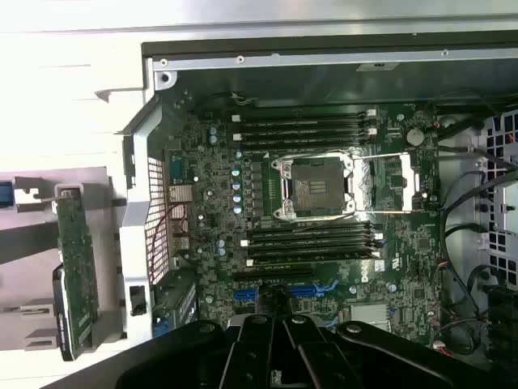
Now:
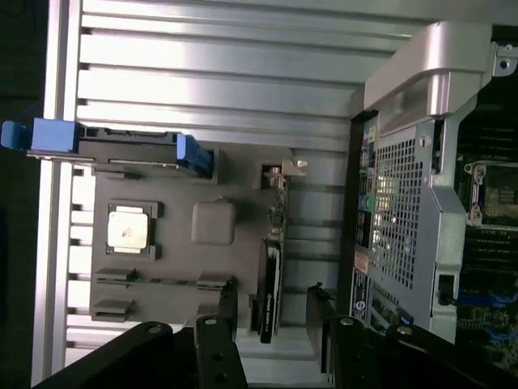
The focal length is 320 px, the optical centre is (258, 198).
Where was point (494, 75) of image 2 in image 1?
[157, 89]
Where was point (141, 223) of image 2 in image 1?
out of view
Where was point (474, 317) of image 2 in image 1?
[303, 308]
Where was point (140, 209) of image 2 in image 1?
out of view
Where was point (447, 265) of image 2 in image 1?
[134, 276]
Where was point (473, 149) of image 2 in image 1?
[279, 145]
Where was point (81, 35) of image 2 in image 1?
out of view
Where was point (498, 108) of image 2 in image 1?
[294, 102]
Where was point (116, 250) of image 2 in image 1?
out of view
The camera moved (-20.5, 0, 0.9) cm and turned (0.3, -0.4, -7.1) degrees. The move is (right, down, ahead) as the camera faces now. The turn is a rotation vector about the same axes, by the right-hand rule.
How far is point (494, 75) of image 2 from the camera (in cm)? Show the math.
Same point in image 1: (157, 89)
Lens distortion: small
Without the rotation = (157, 89) rotated by (-0.3, 0.4, 7.1) degrees = (174, 80)
Parallax in x = 174 - 494 = -320 px
Pixels from centre = 174 - 258 = -84 px
Depth = (focal length * move right - pixels from centre * move ahead) / parallax = (320 * (-20.5) - (-84) * 0.9) / (-320) = (-6560 - (-75.6)) / (-320) = -6484.4 / (-320) = 20.3 cm
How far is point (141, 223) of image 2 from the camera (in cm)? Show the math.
Same point in image 1: out of view, so can't triangulate
Depth ~ 34.3 cm
